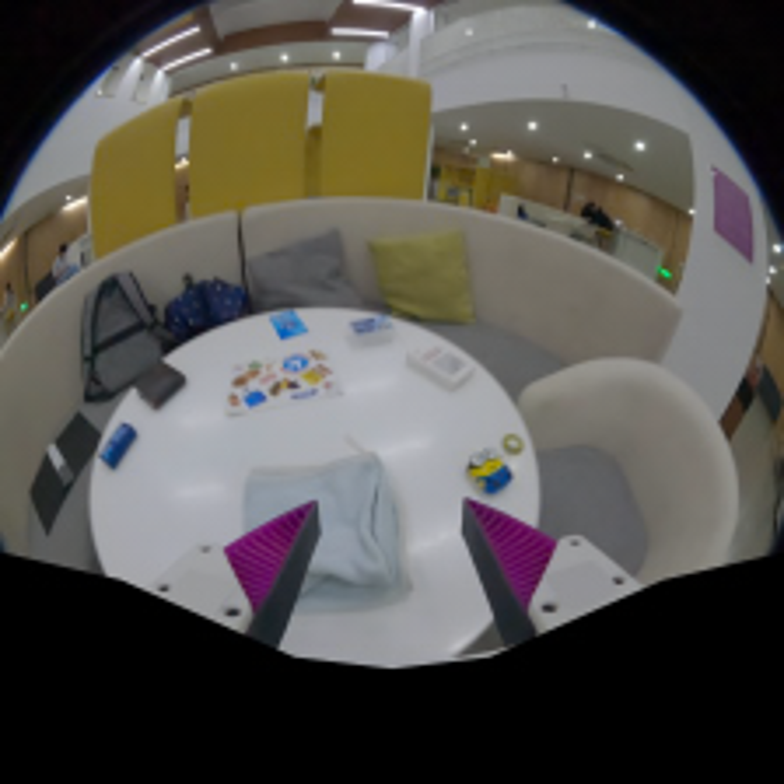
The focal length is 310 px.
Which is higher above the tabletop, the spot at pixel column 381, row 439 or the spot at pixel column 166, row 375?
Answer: It's the spot at pixel column 166, row 375.
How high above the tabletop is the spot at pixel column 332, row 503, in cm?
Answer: Its height is 1.7 cm.
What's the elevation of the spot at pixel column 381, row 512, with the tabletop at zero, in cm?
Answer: It's 1.7 cm up.
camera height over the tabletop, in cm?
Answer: The camera is at 36.7 cm.
